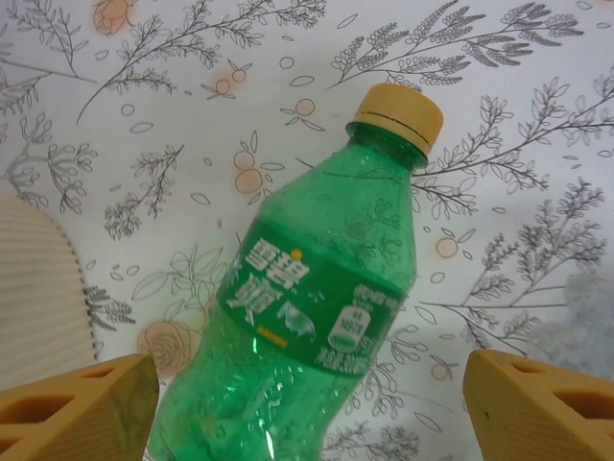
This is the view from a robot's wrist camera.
### hey which is further back, the green bottle @ 307,307 or pixel 260,65
pixel 260,65

### What's the camera depth reading for pixel 609,162? [m] Just the number.
0.161

### Need depth of pixel 278,152 from the camera. [m] Just the number.
0.174

### Can you tell how far pixel 612,185 is from the camera? [m] Just the number.
0.161

### i need the depth for pixel 149,221
[m] Just the number.
0.180

